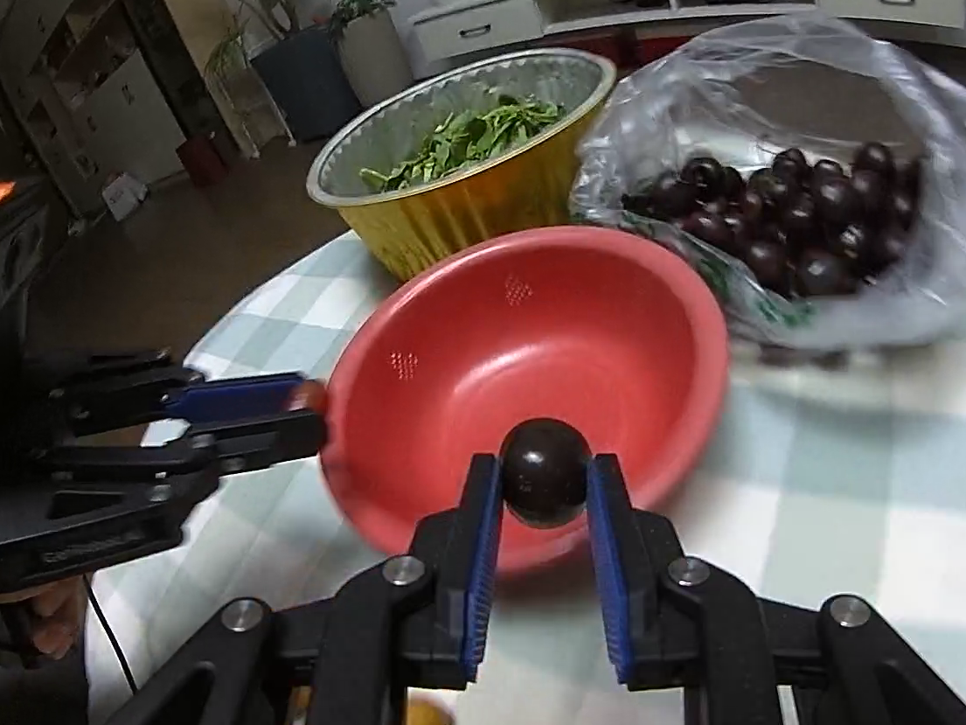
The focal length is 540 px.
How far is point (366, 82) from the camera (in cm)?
200.3
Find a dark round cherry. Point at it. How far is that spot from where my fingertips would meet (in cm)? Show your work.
Where the fingertips would meet: pixel (546, 483), depth ≈ 12.9 cm
Dark round cherry: pixel (545, 470), depth ≈ 11.9 cm
Forward = object depth - fingertip depth = 11.9 - 12.9 = -1.0 cm
Right of the fingertips ≈ 0.0 cm
Down from the fingertips ≈ -0.6 cm
Total distance = √(forward² + right² + down²) = √((-1.0)² + 0.0² + (-0.6)²) = 1.2 cm
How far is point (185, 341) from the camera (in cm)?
143.9
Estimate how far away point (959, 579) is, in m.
0.157
